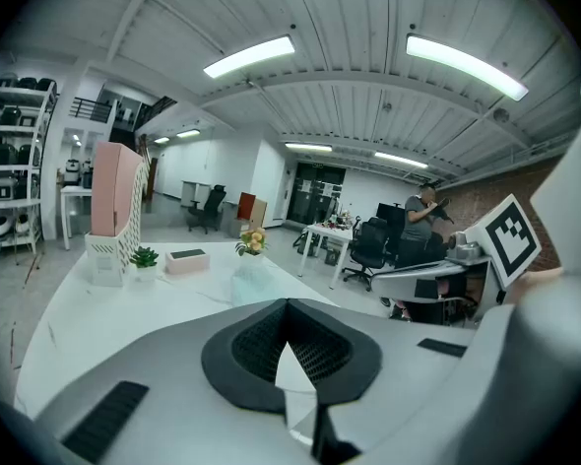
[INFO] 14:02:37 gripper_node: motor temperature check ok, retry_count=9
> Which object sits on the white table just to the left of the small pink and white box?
It is a small green plant in a white pot.
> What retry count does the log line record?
The log line records a retry count of 9.
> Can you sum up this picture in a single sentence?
A wide-angle view from a gripper shows a bright workshop-like office with a white table in front, desks and office chairs behind it, and a person standing on the right.
> If you stretched a string from the point at [256, 282] straight to the point at [292, 272], how long would it be, in meters? Use a full sentence.
The distance from the point at [256, 282] to the point at [292, 272] is 1.88 metres.
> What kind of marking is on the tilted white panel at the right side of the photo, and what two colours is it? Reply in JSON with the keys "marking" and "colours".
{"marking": "square fiducial marker pattern", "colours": ["black", "white"]}
